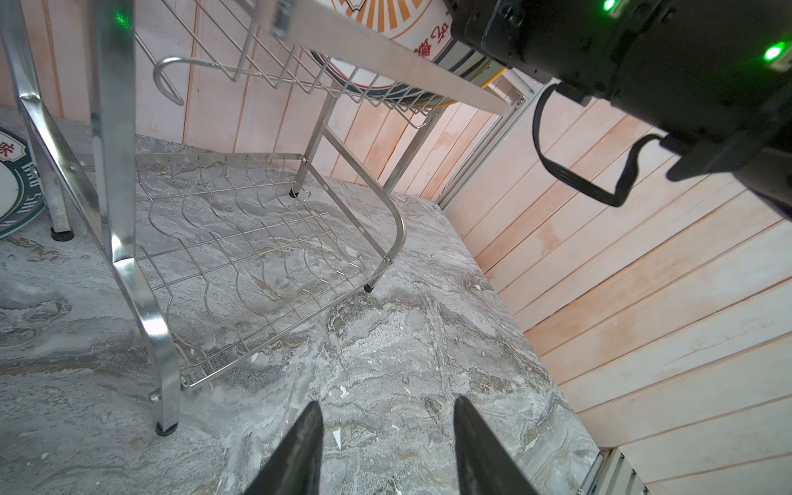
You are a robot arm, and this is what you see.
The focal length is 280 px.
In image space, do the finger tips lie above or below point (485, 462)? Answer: In the shot, the finger tips are above point (485, 462).
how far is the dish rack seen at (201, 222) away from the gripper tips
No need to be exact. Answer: It's 41 centimetres.
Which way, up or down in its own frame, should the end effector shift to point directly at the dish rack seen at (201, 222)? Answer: Move down.
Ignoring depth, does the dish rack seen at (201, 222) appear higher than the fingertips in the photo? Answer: Yes.
